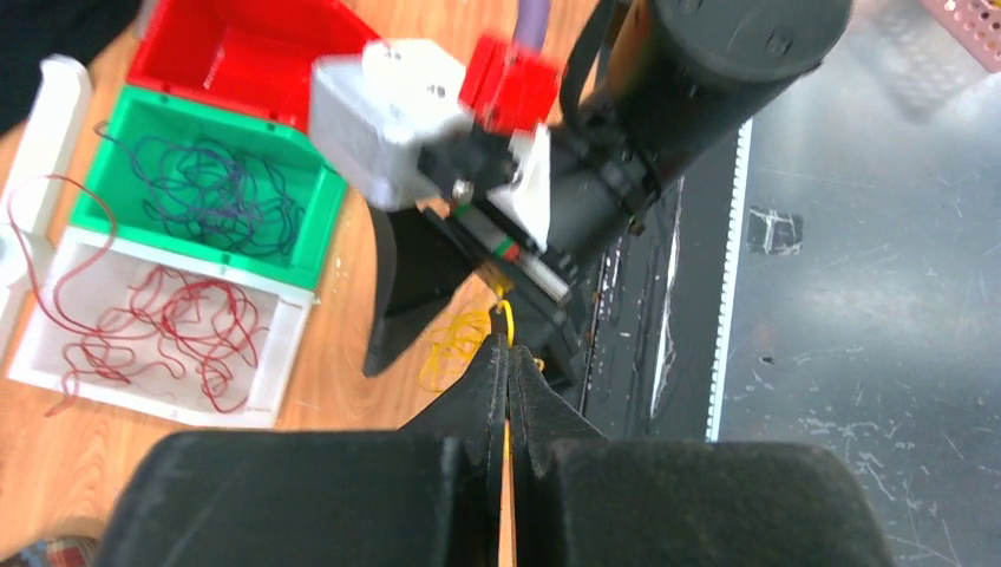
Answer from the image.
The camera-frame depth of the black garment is 457 millimeters.
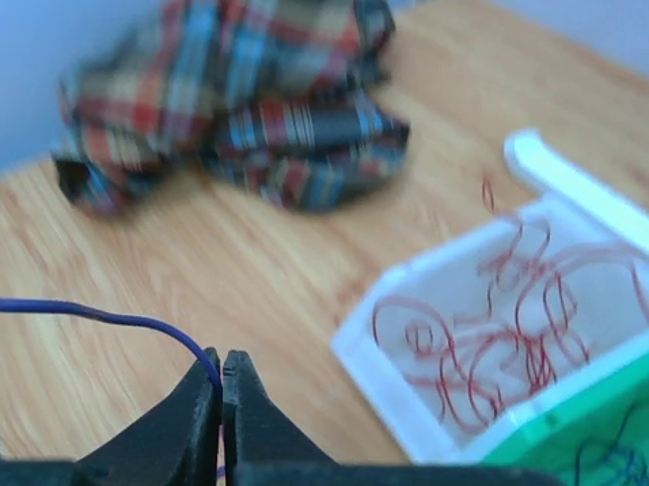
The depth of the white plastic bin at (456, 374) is 402 millimeters.
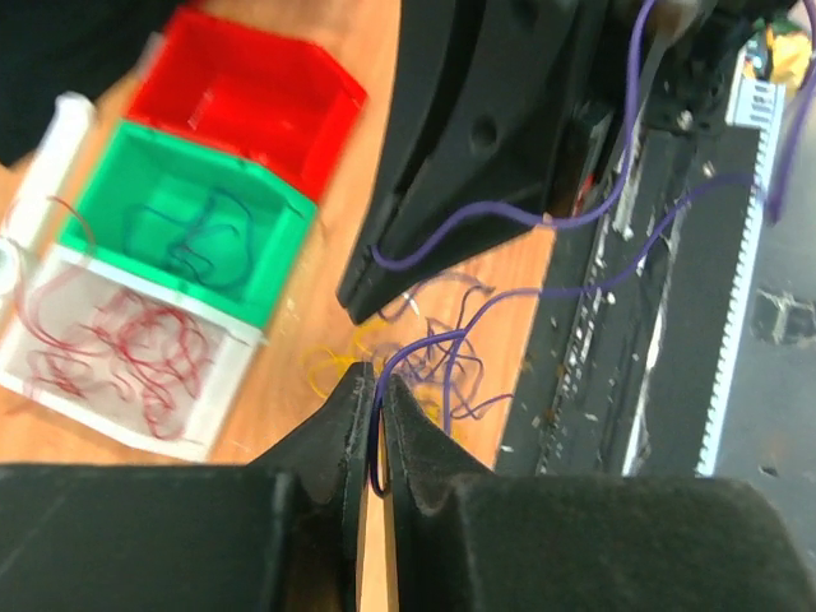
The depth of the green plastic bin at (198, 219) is 528 millimeters.
